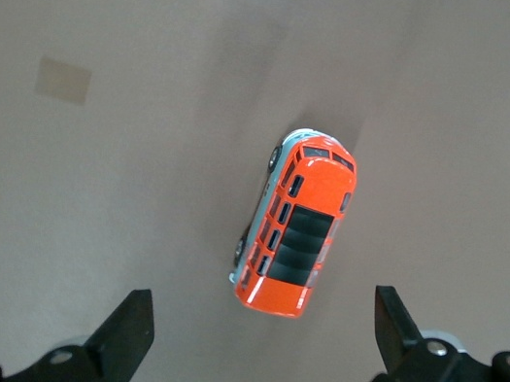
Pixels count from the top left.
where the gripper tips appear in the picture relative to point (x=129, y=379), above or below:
above
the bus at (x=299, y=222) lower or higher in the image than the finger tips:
higher
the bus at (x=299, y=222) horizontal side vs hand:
right
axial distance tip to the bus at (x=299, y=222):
7.1 centimeters
